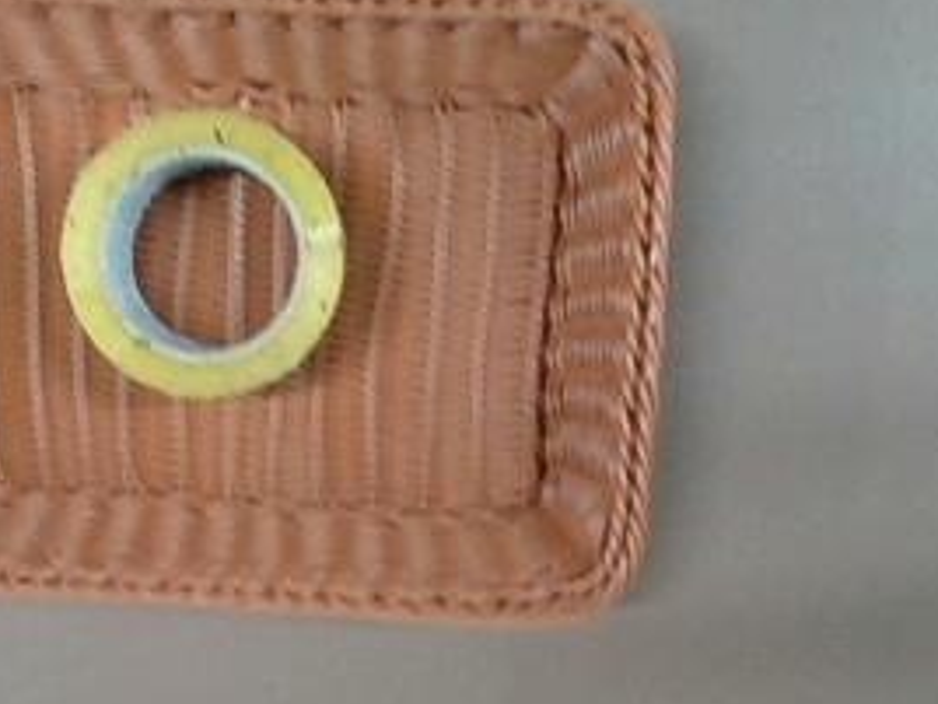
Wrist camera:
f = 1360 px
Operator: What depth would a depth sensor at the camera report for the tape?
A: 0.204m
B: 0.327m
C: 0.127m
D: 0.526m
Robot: D
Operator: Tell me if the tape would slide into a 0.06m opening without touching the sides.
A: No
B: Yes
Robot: A
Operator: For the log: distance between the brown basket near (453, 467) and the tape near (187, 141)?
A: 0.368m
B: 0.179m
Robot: B
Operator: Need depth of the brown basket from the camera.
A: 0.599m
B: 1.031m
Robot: A
